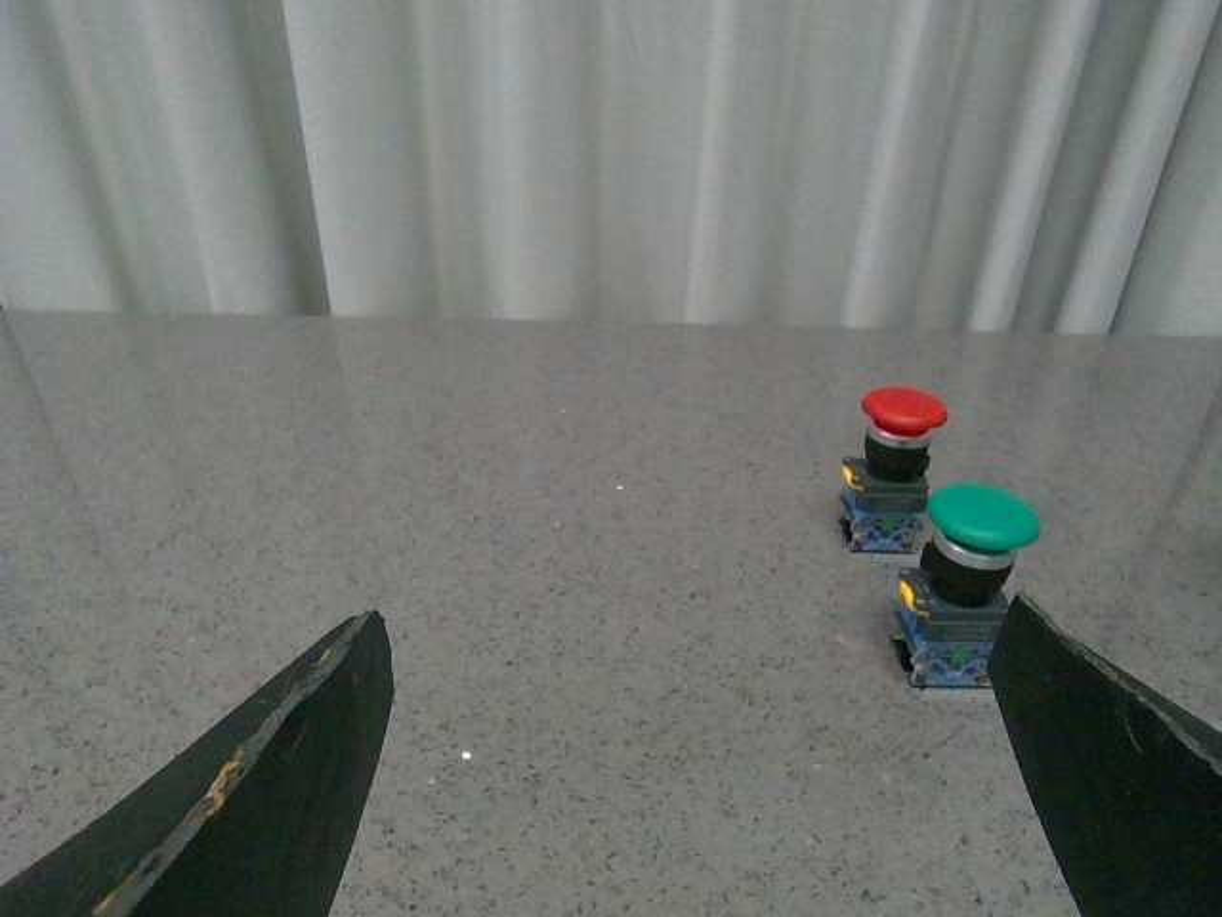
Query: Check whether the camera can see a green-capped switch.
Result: yes
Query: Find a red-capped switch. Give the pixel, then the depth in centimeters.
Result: column 904, row 409, 35.1 centimeters
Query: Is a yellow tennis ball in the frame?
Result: no
